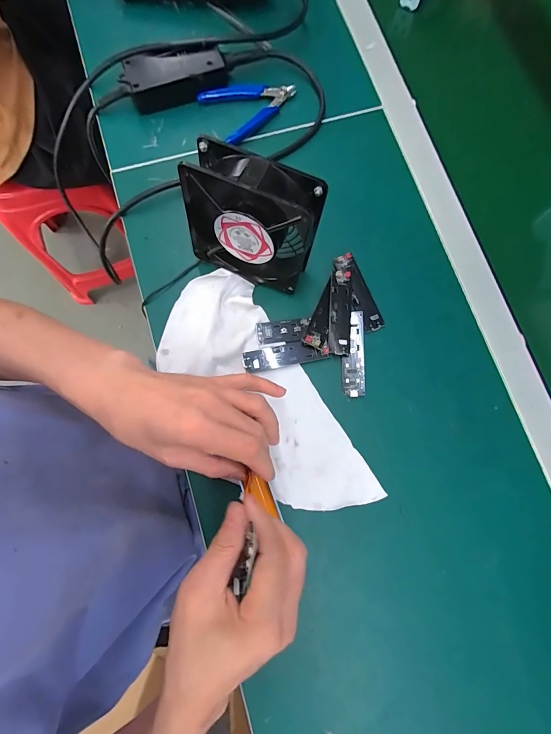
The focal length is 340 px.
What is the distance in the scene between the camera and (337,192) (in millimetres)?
393

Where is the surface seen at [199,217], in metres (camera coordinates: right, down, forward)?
(-0.072, -0.142, 0.326)

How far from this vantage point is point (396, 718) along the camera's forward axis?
0.305 meters

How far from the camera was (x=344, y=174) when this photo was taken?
1.306ft

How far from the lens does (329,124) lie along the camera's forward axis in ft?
1.408

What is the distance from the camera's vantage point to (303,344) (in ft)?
1.209

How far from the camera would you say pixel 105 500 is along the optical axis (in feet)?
1.101

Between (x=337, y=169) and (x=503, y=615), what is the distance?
0.487 meters

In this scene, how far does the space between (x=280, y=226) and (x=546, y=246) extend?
0.418m

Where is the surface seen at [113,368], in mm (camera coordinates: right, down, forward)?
(-128, 1, 270)

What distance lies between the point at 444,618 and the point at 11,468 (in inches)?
15.66

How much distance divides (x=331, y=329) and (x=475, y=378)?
0.549 feet

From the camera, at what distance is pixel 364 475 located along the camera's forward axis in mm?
346

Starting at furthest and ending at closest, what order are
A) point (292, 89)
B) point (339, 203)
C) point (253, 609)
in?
point (292, 89), point (339, 203), point (253, 609)

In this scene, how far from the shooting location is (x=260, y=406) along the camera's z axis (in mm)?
274

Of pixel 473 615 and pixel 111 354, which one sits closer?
pixel 111 354

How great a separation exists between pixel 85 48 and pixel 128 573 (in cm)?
70.0

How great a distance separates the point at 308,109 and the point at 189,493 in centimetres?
53.5

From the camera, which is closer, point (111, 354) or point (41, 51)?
point (111, 354)

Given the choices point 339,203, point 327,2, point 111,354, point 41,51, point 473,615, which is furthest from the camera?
point 41,51

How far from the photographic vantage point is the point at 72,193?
2.641 feet

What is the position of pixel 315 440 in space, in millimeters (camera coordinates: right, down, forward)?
(41, 75, 352)

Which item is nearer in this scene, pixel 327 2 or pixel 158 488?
pixel 158 488
